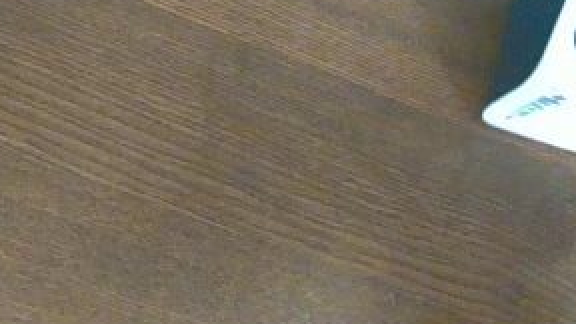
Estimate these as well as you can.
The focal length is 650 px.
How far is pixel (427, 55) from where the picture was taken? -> 41.5 centimeters
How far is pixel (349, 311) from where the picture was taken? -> 37.4 centimeters
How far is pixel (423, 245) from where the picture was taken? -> 39.5 centimeters
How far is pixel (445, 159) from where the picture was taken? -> 40.8 centimeters
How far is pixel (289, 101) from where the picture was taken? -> 38.1 centimeters
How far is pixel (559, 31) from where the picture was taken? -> 36.2 centimeters
